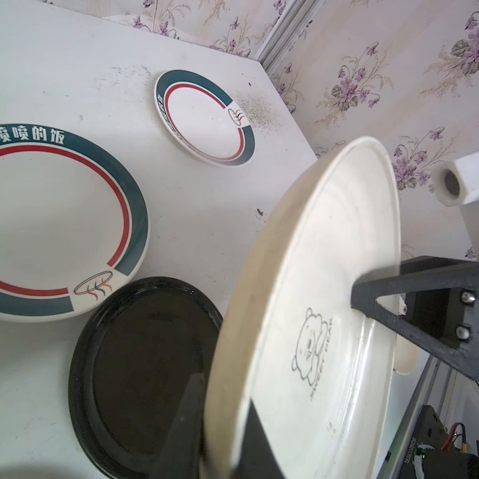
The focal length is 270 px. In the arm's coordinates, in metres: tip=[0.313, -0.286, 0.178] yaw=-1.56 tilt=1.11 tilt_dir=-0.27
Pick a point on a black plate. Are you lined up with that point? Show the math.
Black plate: pixel (149, 335)
Where the gripper would land if it went straight down: (112, 408)
Error right in the picture: about 0.021 m
Error up in the picture: about 0.055 m
Picture right, in the arm's axes = (cos(yaw), sin(yaw)) = (cos(-1.56), sin(-1.56)) = (0.011, -1.000)
Picture up, in the arm's axes = (-sin(yaw), cos(yaw)) = (1.000, 0.011)
Move = error right * picture right + error up * picture up = 0.021 * (0.011, -1.000) + 0.055 * (1.000, 0.011) = (0.055, -0.020) m
New position = tip + move = (0.313, -0.286) + (0.055, -0.020) = (0.368, -0.306) m
Distance to move = sqrt(0.055^2 + (-0.020)^2) = 0.059 m
Lined up (within 0.02 m)? 0.059 >= 0.02, so no
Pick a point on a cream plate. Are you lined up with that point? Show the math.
Cream plate: pixel (303, 356)
Where the gripper would land if it went straight down: (112, 408)
Error right in the picture: about 0.059 m
Error up in the picture: about 0.017 m
Picture right, in the arm's axes = (cos(yaw), sin(yaw)) = (cos(-1.56), sin(-1.56)) = (0.011, -1.000)
Picture up, in the arm's axes = (-sin(yaw), cos(yaw)) = (1.000, 0.011)
Move = error right * picture right + error up * picture up = 0.059 * (0.011, -1.000) + 0.017 * (1.000, 0.011) = (0.018, -0.059) m
New position = tip + move = (0.313, -0.286) + (0.018, -0.059) = (0.331, -0.345) m
Distance to move = sqrt(0.018^2 + (-0.059)^2) = 0.062 m
Lined up (within 0.02 m)? 0.062 >= 0.02, so no
